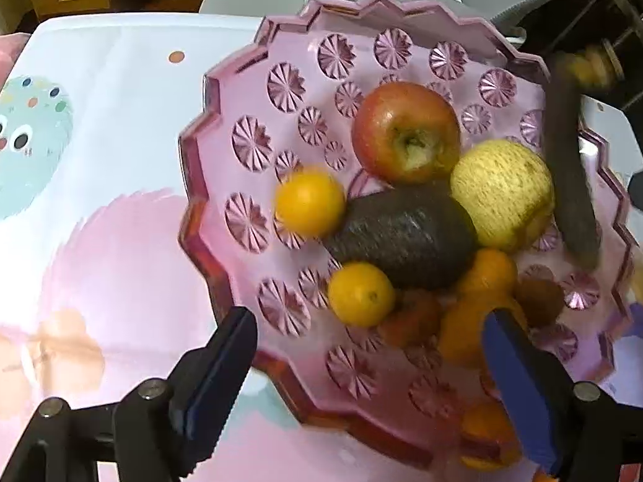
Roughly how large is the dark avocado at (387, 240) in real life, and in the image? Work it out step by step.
Physical span ≈ 8.1 cm
Edges: (325, 246), (475, 233)
Span in pixels = √((475 − 325)² + (246 − 233)²) = 151 px
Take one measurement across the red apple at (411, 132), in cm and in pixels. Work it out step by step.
Physical span ≈ 6.2 cm
Edges: (352, 134), (459, 131)
Span in pixels = √((459 − 352)² + (134 − 131)²) = 107 px
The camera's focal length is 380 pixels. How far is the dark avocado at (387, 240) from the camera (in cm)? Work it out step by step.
Depth = focal length × physical span ÷ span in pixels = 380 × 8.1 ÷ 151 = 20.4 cm
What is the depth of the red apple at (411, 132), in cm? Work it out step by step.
Depth = focal length × physical span ÷ span in pixels = 380 × 6.2 ÷ 107 = 22.0 cm
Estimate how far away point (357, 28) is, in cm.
22.7
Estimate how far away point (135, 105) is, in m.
0.22
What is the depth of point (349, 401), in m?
0.14
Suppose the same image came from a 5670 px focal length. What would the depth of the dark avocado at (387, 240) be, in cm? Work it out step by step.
Depth = focal length × physical span ÷ span in pixels = 5670 × 8.1 ÷ 151 = 304.2 cm
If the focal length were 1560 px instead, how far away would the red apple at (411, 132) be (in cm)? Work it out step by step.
Depth = focal length × physical span ÷ span in pixels = 1560 × 6.2 ÷ 107 = 90.4 cm
